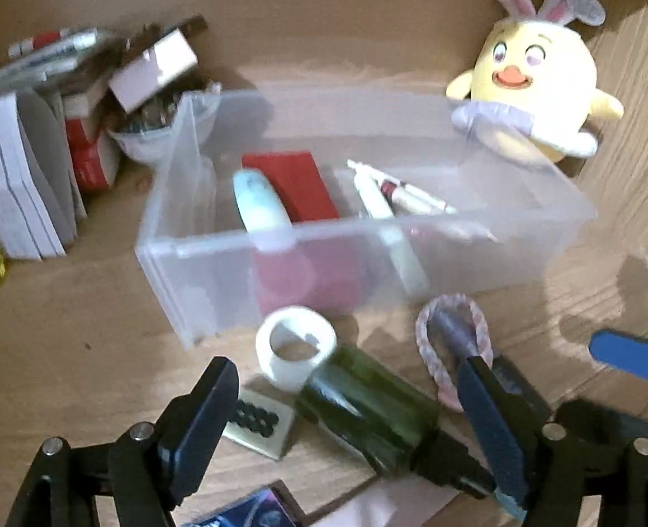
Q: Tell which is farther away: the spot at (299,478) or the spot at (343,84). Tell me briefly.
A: The spot at (343,84) is the farther one.
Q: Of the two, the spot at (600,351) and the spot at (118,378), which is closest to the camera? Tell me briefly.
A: It's the spot at (600,351).
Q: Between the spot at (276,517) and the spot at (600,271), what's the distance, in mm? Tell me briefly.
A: approx 319 millimetres
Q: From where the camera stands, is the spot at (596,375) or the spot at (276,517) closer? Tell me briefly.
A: The spot at (276,517) is closest.
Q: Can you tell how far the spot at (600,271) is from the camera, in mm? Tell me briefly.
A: 241 millimetres or so.
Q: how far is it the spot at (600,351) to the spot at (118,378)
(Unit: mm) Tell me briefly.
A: About 252 millimetres.
